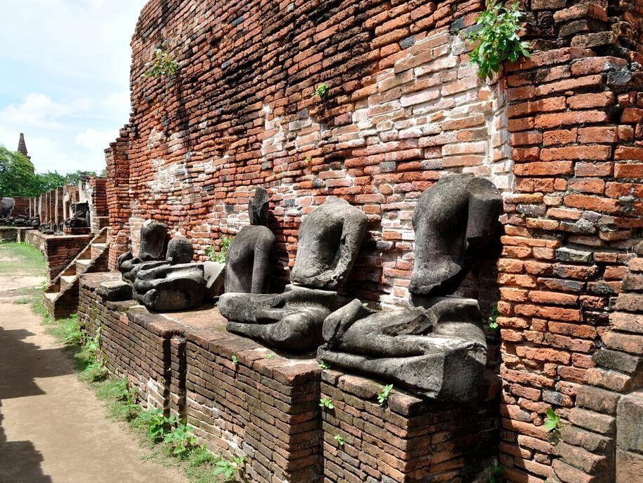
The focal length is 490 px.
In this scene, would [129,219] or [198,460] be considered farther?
[129,219]

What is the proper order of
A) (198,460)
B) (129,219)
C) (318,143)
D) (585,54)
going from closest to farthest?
1. (585,54)
2. (198,460)
3. (318,143)
4. (129,219)

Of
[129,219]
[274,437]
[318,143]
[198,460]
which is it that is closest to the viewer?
[274,437]

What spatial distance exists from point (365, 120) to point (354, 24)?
852 millimetres

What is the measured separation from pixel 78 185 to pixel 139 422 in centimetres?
2054

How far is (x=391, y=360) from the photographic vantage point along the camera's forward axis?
283 cm

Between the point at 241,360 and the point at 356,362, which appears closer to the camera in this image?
the point at 356,362

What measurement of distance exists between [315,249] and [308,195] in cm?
101

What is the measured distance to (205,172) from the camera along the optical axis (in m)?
6.77

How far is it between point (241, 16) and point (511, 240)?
451 centimetres

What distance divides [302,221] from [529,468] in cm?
281

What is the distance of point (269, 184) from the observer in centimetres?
551

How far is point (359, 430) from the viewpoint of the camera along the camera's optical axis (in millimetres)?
2972

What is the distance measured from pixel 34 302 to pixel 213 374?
327 inches

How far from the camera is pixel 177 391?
450 centimetres

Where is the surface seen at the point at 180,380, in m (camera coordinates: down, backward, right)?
(1.28, -4.48, -1.30)

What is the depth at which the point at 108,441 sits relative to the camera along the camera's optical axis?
4438mm

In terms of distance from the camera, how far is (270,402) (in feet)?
10.9

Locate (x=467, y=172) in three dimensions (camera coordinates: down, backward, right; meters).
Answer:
(-0.47, -3.36, 1.00)

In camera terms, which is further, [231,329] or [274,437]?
[231,329]

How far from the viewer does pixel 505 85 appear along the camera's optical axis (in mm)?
3024

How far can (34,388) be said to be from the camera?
5.70m

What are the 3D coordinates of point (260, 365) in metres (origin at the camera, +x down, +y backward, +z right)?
(0.88, -3.43, -0.43)
